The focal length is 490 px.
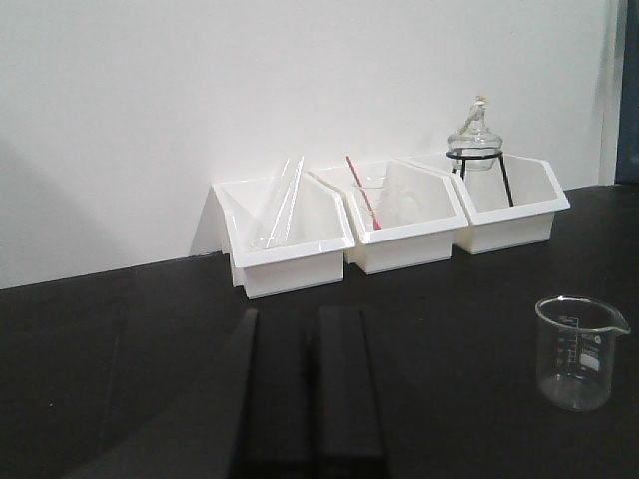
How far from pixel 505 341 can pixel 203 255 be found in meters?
0.48

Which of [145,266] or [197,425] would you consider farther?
[145,266]

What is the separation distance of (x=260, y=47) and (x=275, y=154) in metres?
0.16

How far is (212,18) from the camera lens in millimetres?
720

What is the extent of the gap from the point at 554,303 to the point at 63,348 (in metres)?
0.50

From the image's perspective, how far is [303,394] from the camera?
8.7cm

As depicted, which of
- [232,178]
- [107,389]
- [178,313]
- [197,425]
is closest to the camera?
[197,425]

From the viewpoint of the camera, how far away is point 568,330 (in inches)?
14.24

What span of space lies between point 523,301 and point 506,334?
78 mm

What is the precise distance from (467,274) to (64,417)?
1.559 feet

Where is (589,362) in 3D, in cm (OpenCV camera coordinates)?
(21.0, 10.9, 36.9)

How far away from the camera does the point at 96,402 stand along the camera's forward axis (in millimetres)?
447

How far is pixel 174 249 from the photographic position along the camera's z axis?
790 millimetres

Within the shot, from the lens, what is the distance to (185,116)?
74.4cm

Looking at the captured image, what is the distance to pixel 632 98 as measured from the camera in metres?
0.93

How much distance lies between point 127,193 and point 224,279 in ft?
0.68

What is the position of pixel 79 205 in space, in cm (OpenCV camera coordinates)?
(-33.9, -1.7, 73.4)

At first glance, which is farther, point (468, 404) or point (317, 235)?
point (317, 235)

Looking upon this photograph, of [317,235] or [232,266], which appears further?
[317,235]

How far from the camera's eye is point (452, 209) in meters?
0.67

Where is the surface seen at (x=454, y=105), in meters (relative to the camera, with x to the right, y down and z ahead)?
(0.256, -0.195, 0.864)

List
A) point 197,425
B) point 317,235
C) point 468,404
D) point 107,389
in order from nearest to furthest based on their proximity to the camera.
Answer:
point 197,425 < point 468,404 < point 107,389 < point 317,235

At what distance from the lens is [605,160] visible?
0.98 m
